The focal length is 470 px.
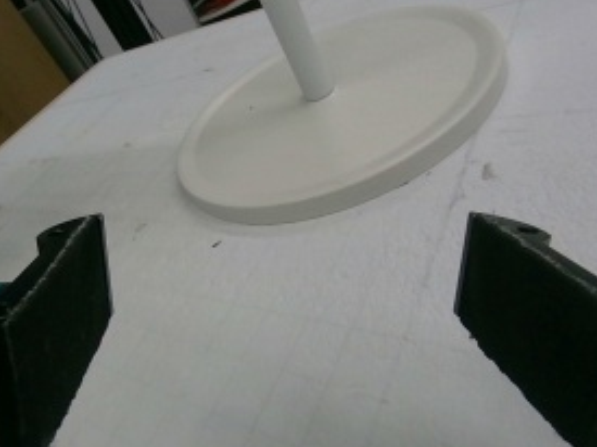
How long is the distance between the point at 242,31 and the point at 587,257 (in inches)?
16.69

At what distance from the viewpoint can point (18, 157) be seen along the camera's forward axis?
1.687ft

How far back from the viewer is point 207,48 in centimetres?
50.9

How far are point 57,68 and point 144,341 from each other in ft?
6.94

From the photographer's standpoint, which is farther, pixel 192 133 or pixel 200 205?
pixel 192 133

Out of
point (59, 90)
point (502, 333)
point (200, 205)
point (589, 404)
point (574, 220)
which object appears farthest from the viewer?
point (59, 90)

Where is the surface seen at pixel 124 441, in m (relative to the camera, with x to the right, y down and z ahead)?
(-0.068, 0.086, 0.177)

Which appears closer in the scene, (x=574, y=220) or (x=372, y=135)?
(x=574, y=220)

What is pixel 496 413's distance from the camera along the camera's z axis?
141 mm

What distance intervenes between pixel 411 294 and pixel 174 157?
0.22m

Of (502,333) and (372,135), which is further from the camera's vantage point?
(372,135)

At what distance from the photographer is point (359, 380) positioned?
0.16m

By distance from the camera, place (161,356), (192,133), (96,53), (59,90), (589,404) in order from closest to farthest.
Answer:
(589,404)
(161,356)
(192,133)
(96,53)
(59,90)

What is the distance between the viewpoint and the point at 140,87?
51.2 centimetres

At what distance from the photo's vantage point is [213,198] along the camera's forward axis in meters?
0.26

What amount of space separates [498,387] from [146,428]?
126mm

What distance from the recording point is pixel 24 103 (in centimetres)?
183.2

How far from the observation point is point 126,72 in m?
0.58

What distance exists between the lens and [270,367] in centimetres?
17.9

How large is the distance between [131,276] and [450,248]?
16.7cm

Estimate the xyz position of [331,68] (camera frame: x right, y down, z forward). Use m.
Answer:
(0.020, -0.103, 0.317)

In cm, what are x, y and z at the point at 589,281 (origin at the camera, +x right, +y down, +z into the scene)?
(4.1, 0.8, 7.4)

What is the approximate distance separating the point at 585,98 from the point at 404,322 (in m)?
0.13
